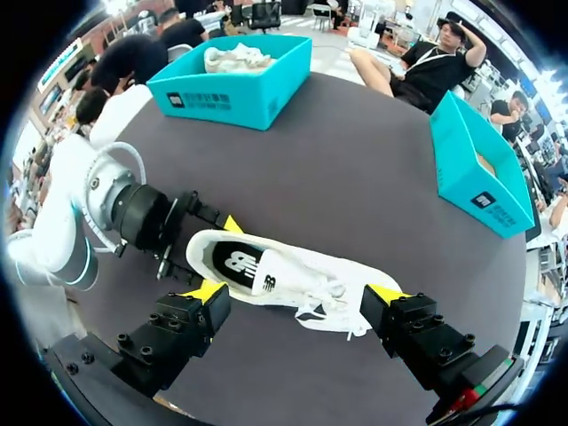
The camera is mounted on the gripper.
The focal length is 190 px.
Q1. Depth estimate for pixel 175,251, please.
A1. Approximately 21.3 centimetres

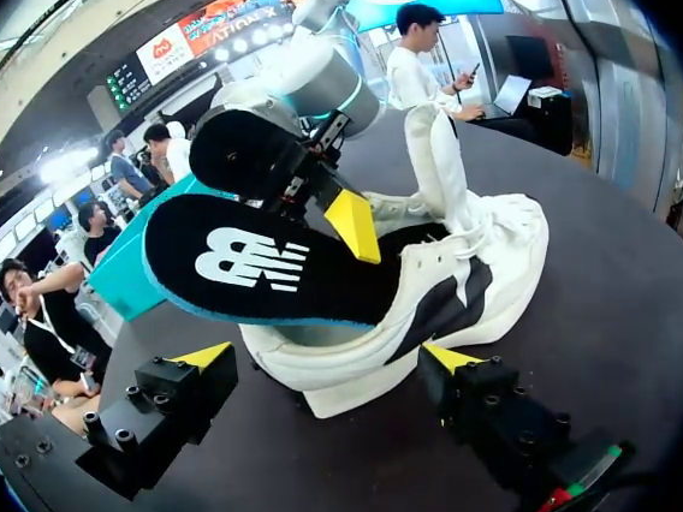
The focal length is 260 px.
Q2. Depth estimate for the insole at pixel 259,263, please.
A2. Approximately 10.0 centimetres

